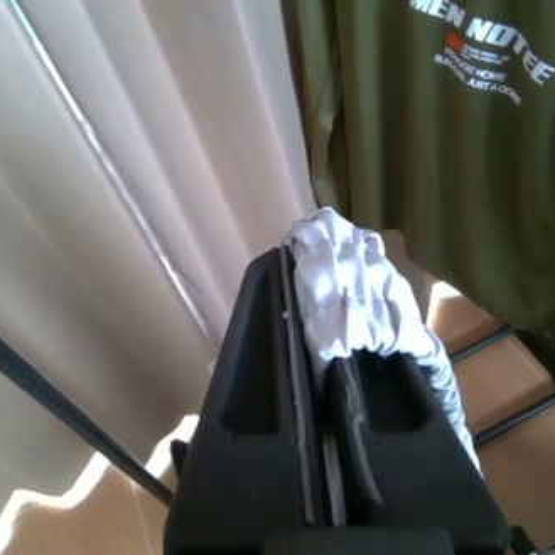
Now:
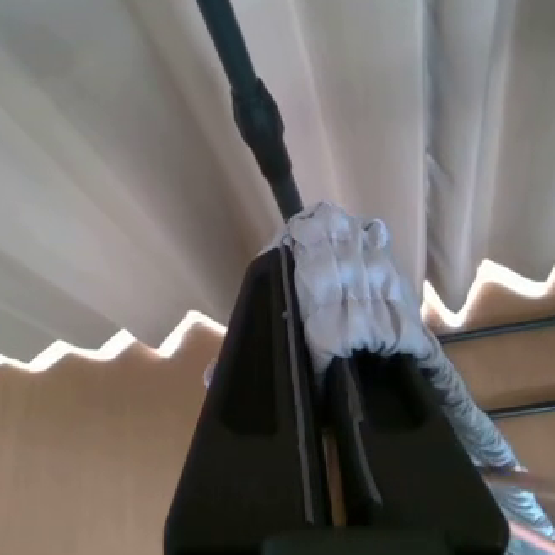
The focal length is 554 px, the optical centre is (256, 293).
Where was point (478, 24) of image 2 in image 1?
[159, 155]
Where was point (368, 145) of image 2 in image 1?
[113, 279]
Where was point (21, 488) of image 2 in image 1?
out of view
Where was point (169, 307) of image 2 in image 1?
out of view
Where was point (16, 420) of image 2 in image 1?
out of view
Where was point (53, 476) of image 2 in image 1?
out of view
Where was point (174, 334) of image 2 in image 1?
out of view
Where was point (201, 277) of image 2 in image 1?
out of view
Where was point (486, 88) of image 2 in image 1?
[196, 207]
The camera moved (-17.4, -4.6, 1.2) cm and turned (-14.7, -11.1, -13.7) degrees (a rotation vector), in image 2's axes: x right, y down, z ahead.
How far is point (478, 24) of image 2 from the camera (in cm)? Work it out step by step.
Same point in image 1: (159, 155)
Lens distortion: small
With the camera's turn undone = (159, 155) rotated by (14.7, 11.1, 13.7) degrees = (319, -15)
Parallax in x = 319 − 478 = -159 px
Pixels from centre = 319 − 256 = 63 px
Depth = (focal length × move right − pixels from centre × move ahead) / parallax = (554 × (-17.4) − 63 × 1.2) / (-159) = (-9639.6 − 75.6) / (-159) = -9715.2 / (-159) = 61.1 cm
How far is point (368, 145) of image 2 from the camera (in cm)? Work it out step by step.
Same point in image 1: (113, 279)
Lens distortion: small
With the camera's turn undone = (113, 279) rotated by (14.7, 11.1, 13.7) degrees = (244, 114)
Parallax in x = 244 − 368 = -124 px
Pixels from centre = 244 − 256 = -12 px
Depth = (focal length × move right − pixels from centre × move ahead) / parallax = (554 × (-17.4) − (-12) × 1.2) / (-124) = (-9639.6 − (-14.4)) / (-124) = -9625.2 / (-124) = 77.6 cm
